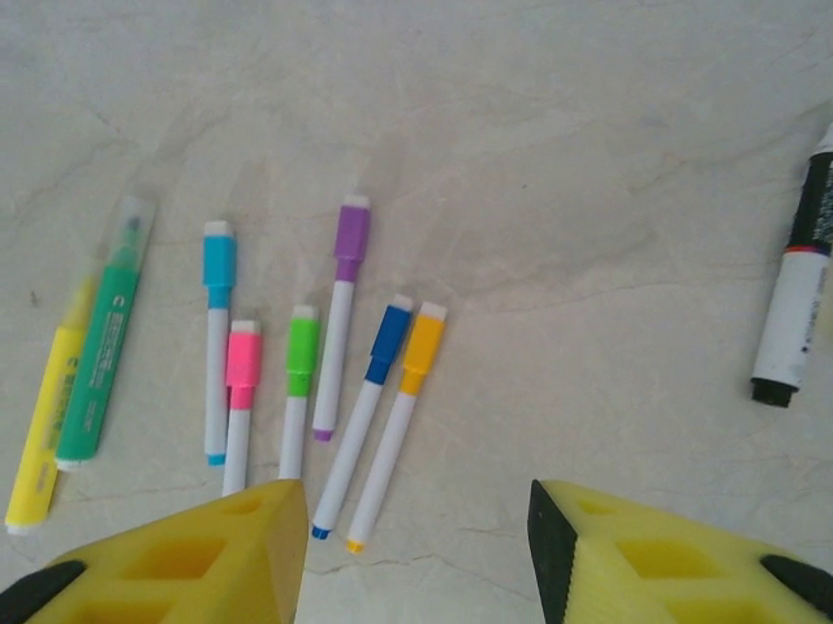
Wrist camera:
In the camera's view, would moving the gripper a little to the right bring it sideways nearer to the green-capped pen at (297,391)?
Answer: no
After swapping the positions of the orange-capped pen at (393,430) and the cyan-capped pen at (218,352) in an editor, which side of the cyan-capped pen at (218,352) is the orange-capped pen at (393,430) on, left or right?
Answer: left
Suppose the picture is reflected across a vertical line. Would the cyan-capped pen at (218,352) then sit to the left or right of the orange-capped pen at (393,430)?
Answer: right
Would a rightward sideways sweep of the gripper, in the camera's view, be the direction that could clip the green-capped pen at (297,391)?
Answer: no
